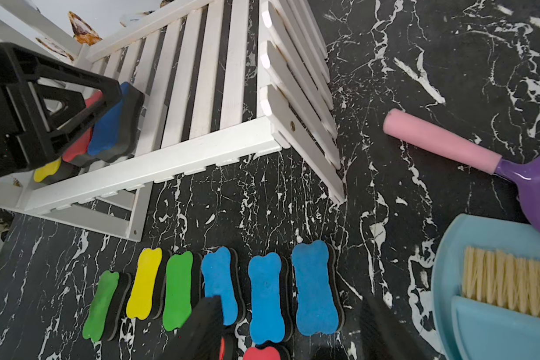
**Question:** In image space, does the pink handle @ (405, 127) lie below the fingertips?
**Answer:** No.

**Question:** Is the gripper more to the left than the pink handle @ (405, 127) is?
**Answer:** Yes

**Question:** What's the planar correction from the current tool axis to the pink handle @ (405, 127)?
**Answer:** It's 10.4 cm to the right and 2.7 cm down in the gripper's frame.

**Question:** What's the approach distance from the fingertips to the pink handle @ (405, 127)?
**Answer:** Estimated 20.1 cm.

